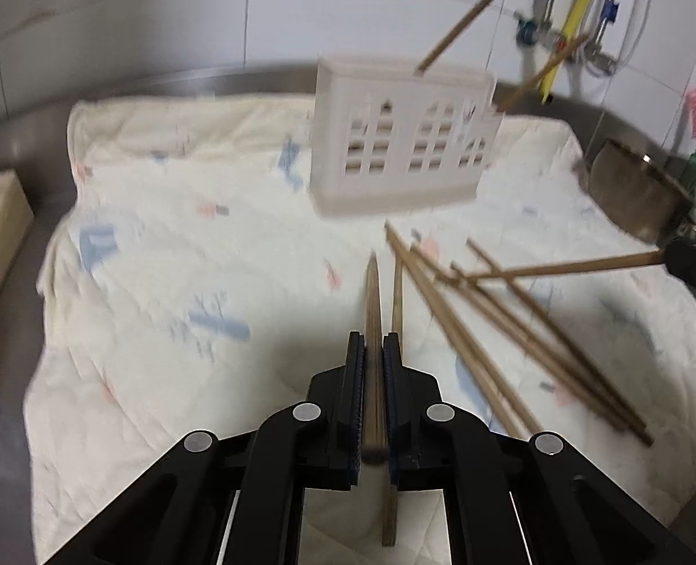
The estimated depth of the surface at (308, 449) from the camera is 0.077 m.
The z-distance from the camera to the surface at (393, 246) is 0.305 m.
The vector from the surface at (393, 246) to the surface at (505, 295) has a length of 0.108 m.
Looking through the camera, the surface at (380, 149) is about 0.287 m away.
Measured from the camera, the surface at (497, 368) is 0.230 m away.
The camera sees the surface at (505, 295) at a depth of 0.281 m.
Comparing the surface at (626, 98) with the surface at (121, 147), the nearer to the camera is the surface at (121, 147).
